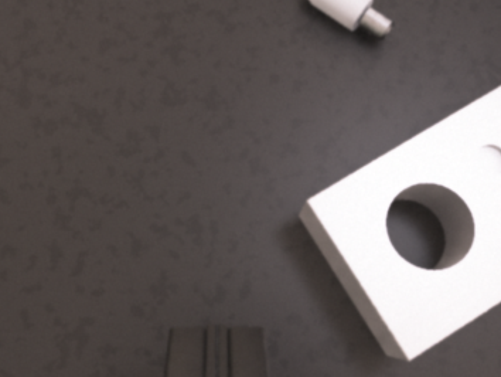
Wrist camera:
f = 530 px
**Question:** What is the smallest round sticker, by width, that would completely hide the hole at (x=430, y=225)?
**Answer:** about 3.2 centimetres

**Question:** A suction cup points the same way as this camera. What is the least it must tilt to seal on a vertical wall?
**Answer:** about 76 deg

